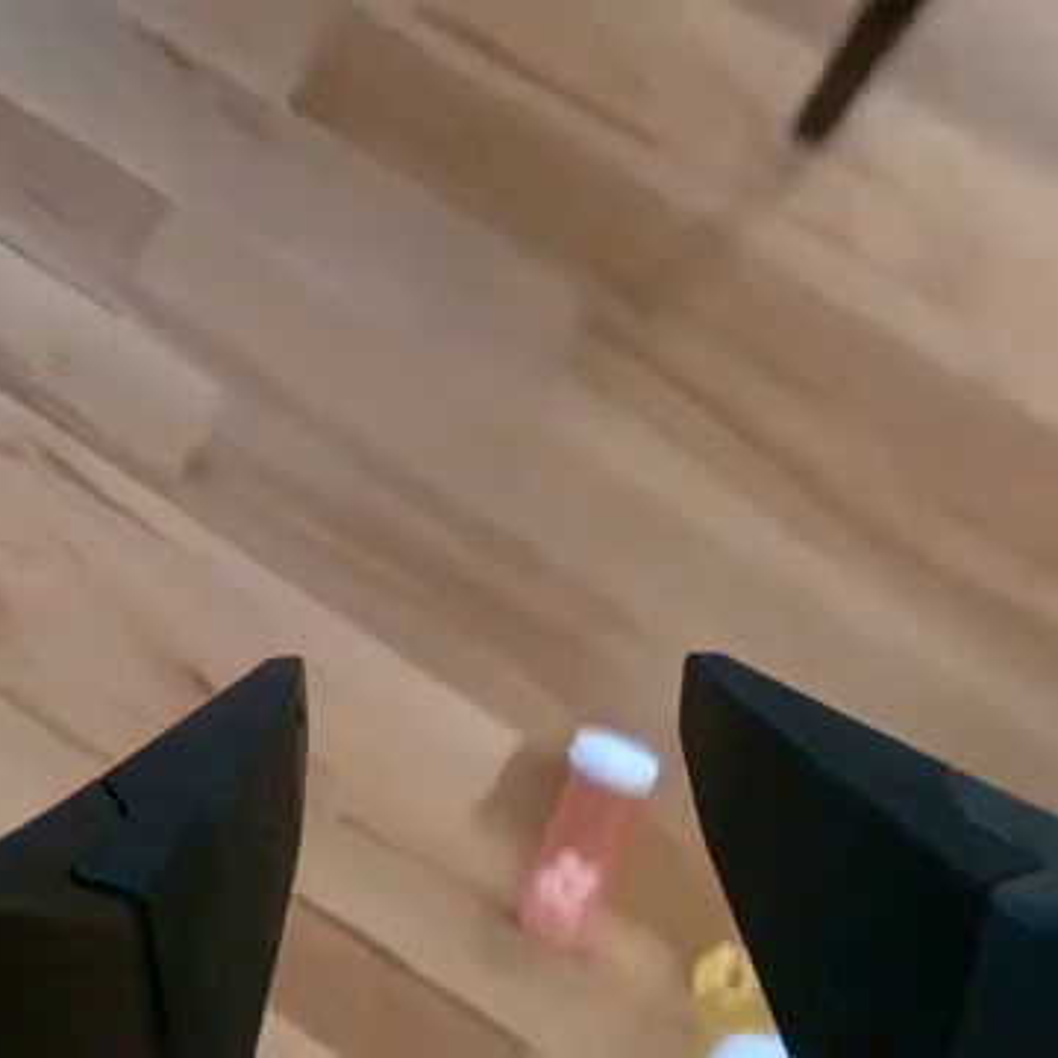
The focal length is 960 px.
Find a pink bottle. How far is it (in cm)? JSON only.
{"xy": [577, 839], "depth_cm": 31.2}
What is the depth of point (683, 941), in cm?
30.9
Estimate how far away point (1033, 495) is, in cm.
28.3
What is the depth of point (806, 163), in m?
0.288
